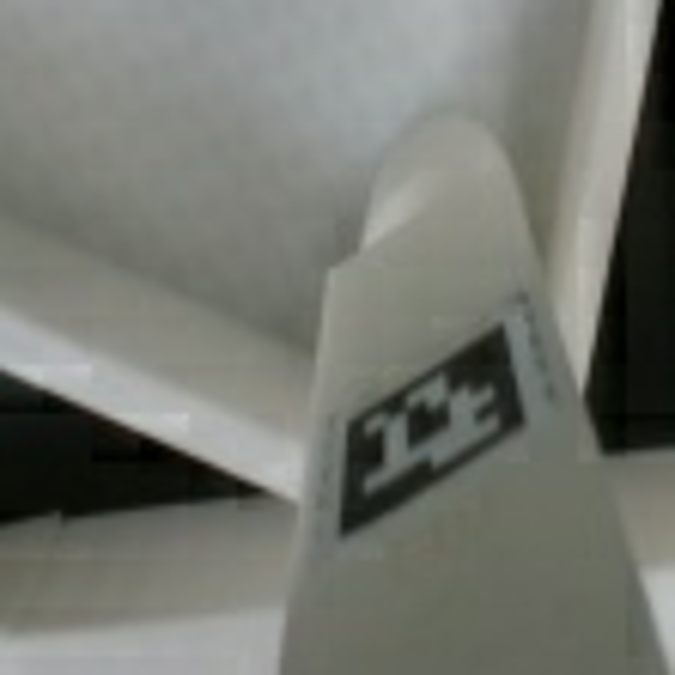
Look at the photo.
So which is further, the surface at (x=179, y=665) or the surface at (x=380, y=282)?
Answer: the surface at (x=179, y=665)
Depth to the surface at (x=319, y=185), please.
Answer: 7.5 inches
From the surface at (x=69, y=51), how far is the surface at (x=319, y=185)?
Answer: 2.0 inches
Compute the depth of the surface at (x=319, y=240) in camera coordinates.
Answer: 7.6 inches
